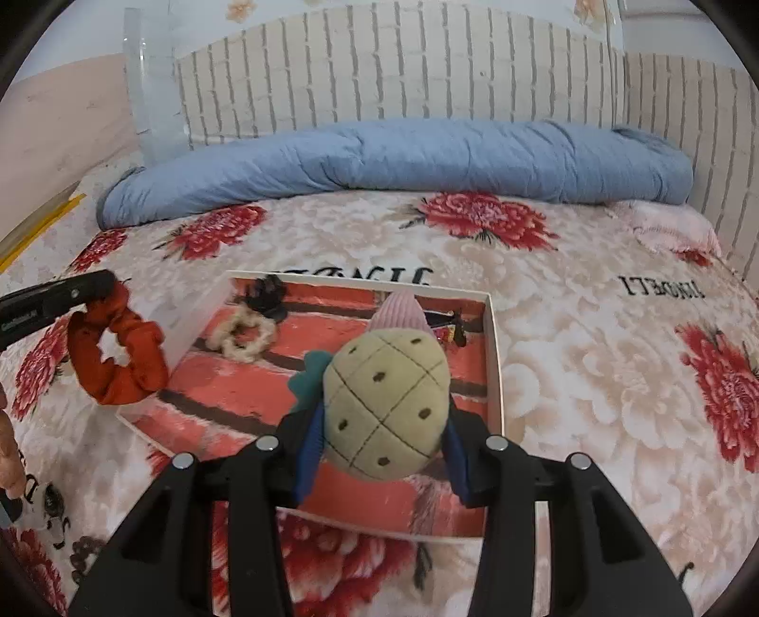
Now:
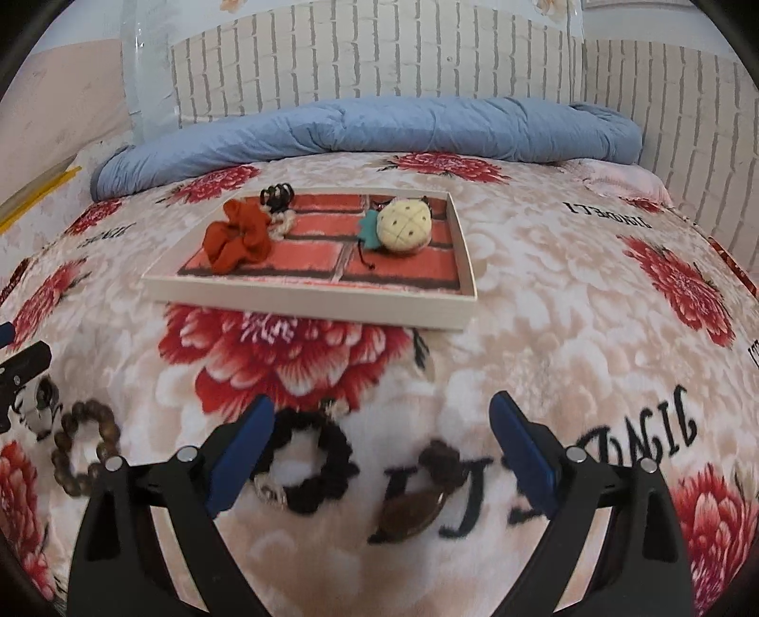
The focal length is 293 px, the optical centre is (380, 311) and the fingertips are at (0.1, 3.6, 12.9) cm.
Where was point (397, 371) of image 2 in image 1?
[392, 592]
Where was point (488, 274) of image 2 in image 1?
[525, 445]
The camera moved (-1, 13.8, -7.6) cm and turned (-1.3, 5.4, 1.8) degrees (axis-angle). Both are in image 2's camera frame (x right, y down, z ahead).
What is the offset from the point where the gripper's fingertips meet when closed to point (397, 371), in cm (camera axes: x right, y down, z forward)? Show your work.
Match in image 1: (392, 592)
Lens distortion: too large to triangulate
Estimated depth ~ 20.5 cm
Right of the camera = (x - centre x) * depth / focal length = (397 - 380) * 20.5 / 293 = 1.2 cm
Down from the camera = (y - centre y) * depth / focal length = (371 - 311) * 20.5 / 293 = 4.2 cm
Offset = (right, down, depth) - fingertips = (1.2, 4.2, 20.5) - (0.1, 3.6, 12.9) = (1.1, 0.6, 7.6) cm
Between the fingers? no
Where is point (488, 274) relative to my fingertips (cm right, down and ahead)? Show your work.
Match in image 1: (525, 445)
Lens distortion: too large to triangulate
Estimated depth ~ 28.4 cm
Right of the camera ~ 11.1 cm
Down from the camera ~ -3.8 cm
Offset = (right, down, depth) - fingertips = (11.1, -3.8, 28.4) - (0.1, 3.6, 12.9) = (11.0, -7.4, 15.5) cm
Between the fingers? no
